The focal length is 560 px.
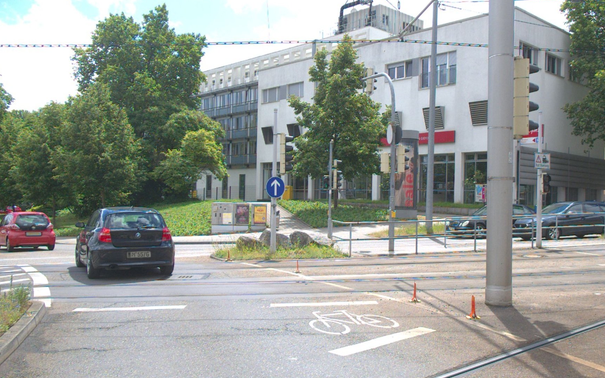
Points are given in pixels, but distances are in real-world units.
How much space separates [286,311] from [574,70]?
37.1 meters

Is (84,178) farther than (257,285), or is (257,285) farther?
(84,178)

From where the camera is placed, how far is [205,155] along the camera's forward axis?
160 ft

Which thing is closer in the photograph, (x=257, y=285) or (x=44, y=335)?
(x=44, y=335)

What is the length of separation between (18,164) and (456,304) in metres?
39.3

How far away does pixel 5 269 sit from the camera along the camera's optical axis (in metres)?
15.9

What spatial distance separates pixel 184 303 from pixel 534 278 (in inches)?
272

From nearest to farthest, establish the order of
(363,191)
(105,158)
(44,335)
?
(44,335) → (105,158) → (363,191)

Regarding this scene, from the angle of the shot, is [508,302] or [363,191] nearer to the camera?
[508,302]

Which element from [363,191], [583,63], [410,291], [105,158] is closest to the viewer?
[410,291]

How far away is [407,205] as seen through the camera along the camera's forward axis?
31601 millimetres

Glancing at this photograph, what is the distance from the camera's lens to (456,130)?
126ft

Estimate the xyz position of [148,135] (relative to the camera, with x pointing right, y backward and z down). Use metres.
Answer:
(-13.78, -51.10, -4.59)

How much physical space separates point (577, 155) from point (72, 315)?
4025cm

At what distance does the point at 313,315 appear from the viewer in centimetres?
773

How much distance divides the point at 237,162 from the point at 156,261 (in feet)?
196

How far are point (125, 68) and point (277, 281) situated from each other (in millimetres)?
56233

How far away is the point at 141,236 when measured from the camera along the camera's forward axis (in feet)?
36.5

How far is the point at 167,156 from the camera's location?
167 ft

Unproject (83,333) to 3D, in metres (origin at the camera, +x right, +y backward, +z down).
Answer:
(-2.75, -7.15, 1.73)

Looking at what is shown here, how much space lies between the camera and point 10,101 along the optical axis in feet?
245

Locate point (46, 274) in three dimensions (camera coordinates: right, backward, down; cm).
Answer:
(-610, -1362, 195)

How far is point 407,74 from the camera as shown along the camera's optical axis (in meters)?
42.0
